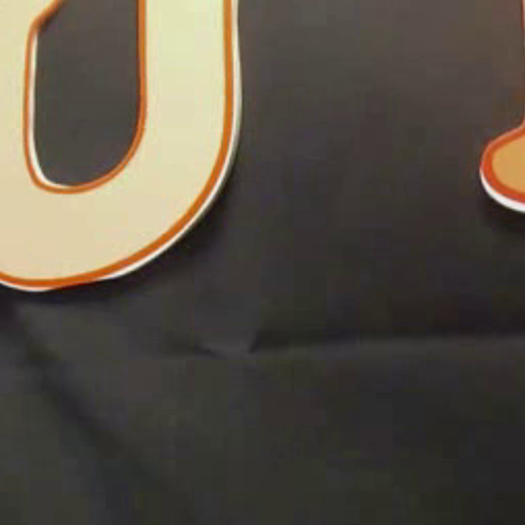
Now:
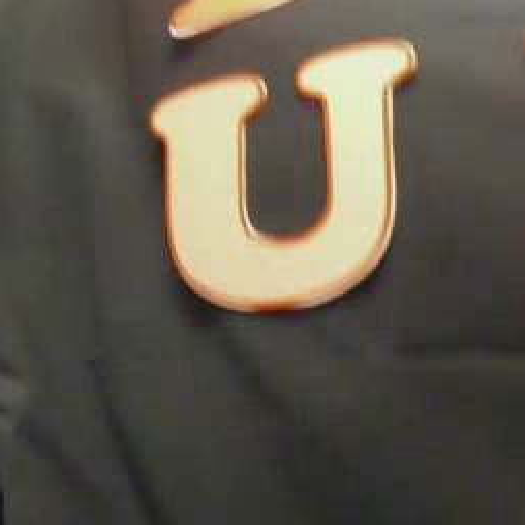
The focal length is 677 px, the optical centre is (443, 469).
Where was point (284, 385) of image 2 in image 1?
[99, 402]
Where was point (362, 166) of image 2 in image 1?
[193, 60]
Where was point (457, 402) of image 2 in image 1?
[356, 414]
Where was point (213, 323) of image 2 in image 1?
[9, 318]
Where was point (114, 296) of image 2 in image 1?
out of view
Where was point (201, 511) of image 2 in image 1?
out of view
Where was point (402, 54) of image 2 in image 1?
out of view
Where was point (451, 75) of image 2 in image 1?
out of view
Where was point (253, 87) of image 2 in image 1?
out of view
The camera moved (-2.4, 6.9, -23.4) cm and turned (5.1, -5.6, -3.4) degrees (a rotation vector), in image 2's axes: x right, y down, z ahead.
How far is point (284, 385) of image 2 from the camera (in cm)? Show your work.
In image 1: (99, 402)
Lens distortion: too large to triangulate
Depth ≈ 67.2 cm
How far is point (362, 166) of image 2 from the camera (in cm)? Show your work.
In image 1: (193, 60)
Lens distortion: too large to triangulate
Depth ≈ 59.8 cm
